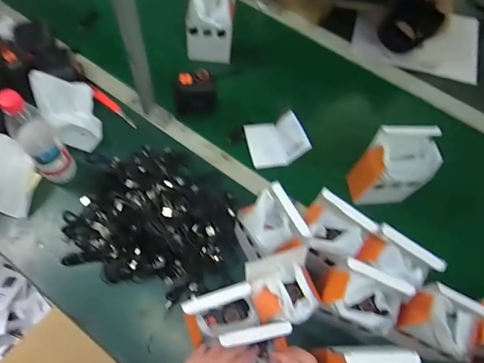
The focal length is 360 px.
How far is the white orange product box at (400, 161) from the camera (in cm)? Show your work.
Endpoints: (349, 169), (439, 169)
Real size ≈ 16.4 cm
Size in the image = 439 - 349 = 90 px
Depth = focal length · real size / size in the image = 360 · 16.4 / 90 = 65.6 cm
